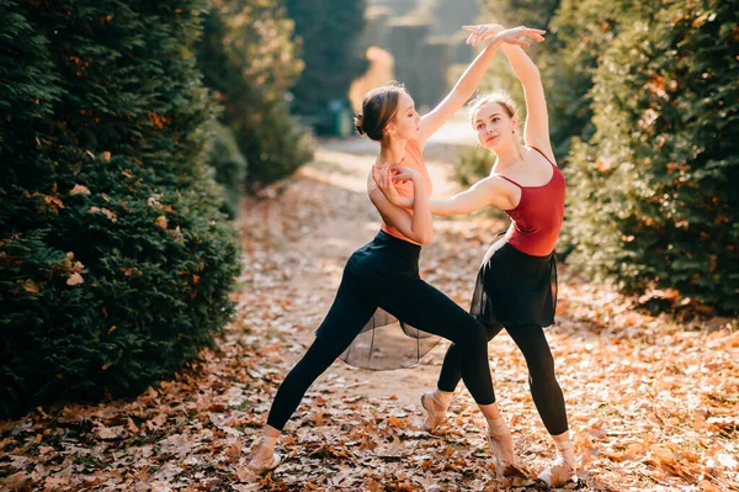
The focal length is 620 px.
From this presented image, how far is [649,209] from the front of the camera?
19.7ft

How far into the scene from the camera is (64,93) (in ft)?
15.3

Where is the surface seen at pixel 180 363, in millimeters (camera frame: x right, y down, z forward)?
(-1385, 857, 4562)

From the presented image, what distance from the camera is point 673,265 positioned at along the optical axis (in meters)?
5.79

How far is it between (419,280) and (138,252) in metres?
2.15

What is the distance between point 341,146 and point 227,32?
13673 millimetres

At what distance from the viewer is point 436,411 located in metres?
3.88

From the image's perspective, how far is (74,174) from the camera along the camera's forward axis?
4.54m

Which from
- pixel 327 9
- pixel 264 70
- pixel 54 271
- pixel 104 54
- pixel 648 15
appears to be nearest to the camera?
pixel 54 271

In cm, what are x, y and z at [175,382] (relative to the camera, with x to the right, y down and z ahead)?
(-144, 102, 463)

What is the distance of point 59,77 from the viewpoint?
462 cm

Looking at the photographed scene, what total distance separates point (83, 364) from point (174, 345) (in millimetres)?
680

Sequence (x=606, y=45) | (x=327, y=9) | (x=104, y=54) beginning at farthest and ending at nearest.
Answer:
1. (x=327, y=9)
2. (x=606, y=45)
3. (x=104, y=54)

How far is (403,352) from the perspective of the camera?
12.4ft

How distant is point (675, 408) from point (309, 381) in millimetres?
2491

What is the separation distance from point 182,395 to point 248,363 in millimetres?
784

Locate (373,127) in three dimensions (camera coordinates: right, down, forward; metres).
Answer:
(0.02, -0.60, 3.18)

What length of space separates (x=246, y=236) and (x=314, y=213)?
2675mm

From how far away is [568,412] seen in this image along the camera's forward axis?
4.27 m

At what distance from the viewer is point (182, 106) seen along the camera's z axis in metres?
5.44

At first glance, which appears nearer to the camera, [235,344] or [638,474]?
[638,474]

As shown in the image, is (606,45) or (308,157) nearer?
(606,45)

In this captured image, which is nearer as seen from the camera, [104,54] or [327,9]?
[104,54]
